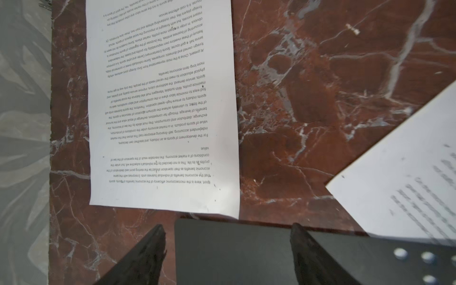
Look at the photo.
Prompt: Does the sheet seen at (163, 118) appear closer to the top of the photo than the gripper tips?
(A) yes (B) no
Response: A

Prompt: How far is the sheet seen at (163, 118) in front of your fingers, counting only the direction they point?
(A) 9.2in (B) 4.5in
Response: B

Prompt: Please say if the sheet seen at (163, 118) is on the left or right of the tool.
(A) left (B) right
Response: A

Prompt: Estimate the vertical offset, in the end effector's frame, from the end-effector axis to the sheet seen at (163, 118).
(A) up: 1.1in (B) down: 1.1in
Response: A

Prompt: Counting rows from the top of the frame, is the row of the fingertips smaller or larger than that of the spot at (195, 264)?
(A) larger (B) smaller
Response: B

